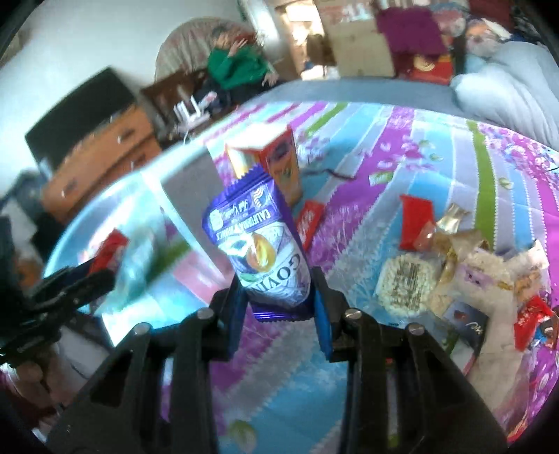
Input: What's nearer the camera in this picture, the purple pouch at 262,245 or the orange box at 279,164? Use a full sentence.
Output: Of the two, the purple pouch at 262,245 and the orange box at 279,164, the one nearest the camera is the purple pouch.
Input: need distance pixel 155,244 to the small red bar at 309,223
No need to be exact. Use a full sentence.
Output: The small red bar at 309,223 lies at a distance from pixel 155,244 of about 11 inches.
Input: In this picture, how far from the camera is the small red bar at 309,223? No need to be exact. Use a full sentence.
Output: The range from the camera to the small red bar at 309,223 is 13 inches.
Input: Give me the depth of pixel 189,130. No need to be exact. Use a full sentence.
Output: In this image, the depth of pixel 189,130 is roughly 54 inches.
Input: Looking at this photo, would you say pixel 405,202 is nearer to the camera than pixel 245,187? Answer yes or no.
Output: no
Input: How far back from the lens is pixel 249,60? No need to be exact. Use a full sentence.
Output: From where the picture was taken, pixel 249,60 is about 53 inches away.
Input: Guess how far pixel 263,232 is from the lens. No need to be exact. Tell me briefly.
Output: Looking through the camera, pixel 263,232 is about 4 inches away.
